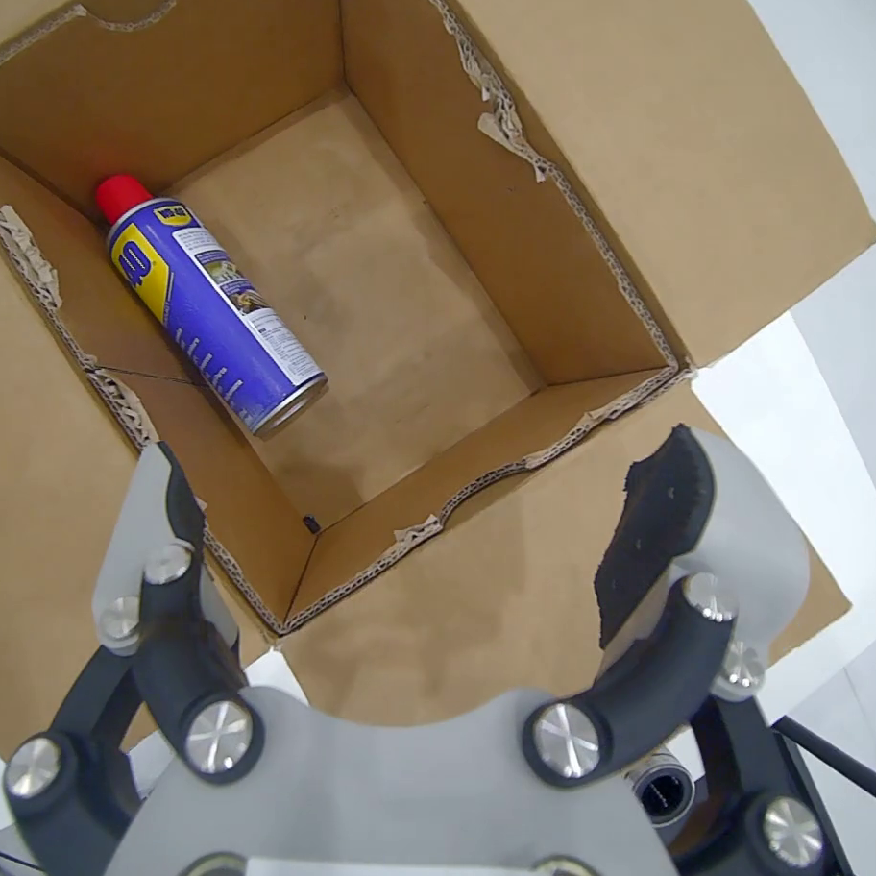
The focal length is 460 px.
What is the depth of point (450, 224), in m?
0.344
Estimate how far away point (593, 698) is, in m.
0.064
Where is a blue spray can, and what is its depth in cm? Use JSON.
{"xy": [183, 276], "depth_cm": 28.1}
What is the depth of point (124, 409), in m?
0.199
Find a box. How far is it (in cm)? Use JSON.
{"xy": [517, 191], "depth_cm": 24.2}
